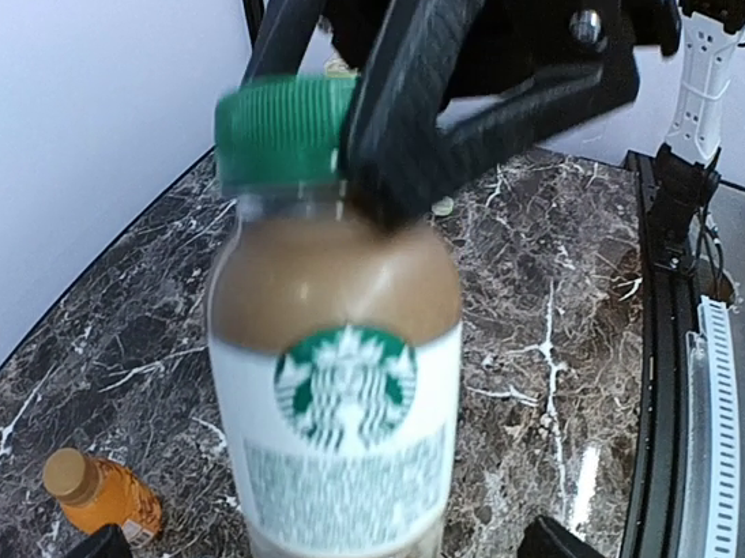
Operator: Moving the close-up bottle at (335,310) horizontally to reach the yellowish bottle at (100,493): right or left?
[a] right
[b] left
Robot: b
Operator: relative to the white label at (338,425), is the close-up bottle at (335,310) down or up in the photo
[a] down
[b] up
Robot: b
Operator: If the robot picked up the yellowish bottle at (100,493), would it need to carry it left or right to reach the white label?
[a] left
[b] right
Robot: b
